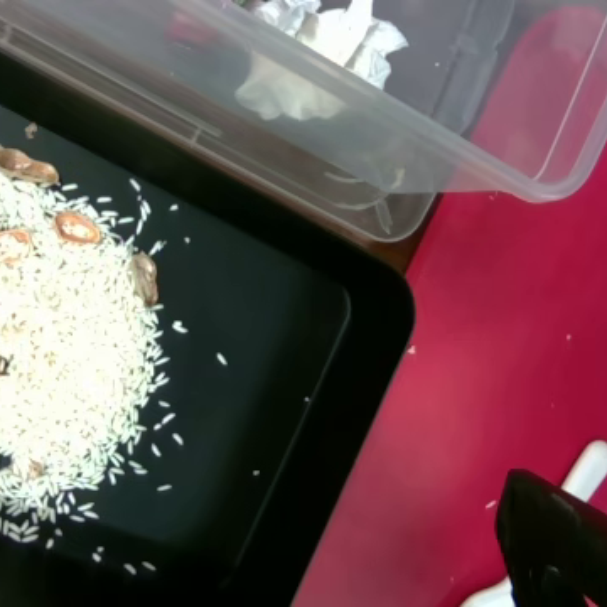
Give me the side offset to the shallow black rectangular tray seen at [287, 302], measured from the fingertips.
To be in line with the shallow black rectangular tray seen at [287, 302], the fingertips should slide 2.0 centimeters right.
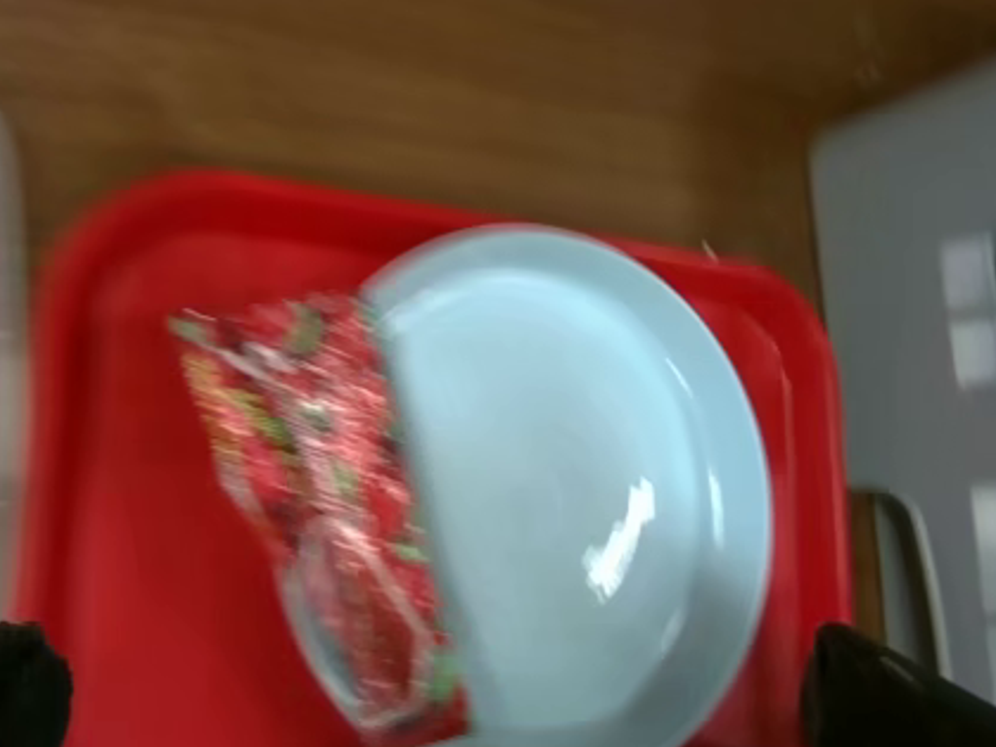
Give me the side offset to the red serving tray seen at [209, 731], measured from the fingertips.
To be in line with the red serving tray seen at [209, 731], the fingertips should slide 6.5 centimeters left.
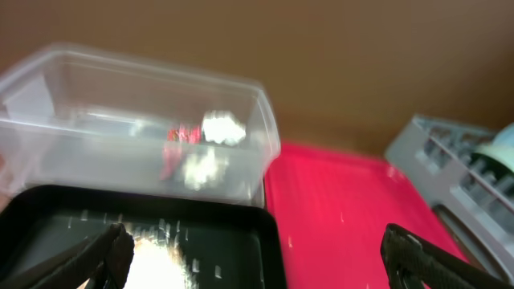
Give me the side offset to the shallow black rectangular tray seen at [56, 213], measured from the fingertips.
To be in line with the shallow black rectangular tray seen at [56, 213], the fingertips should slide 22.0 centimeters left.
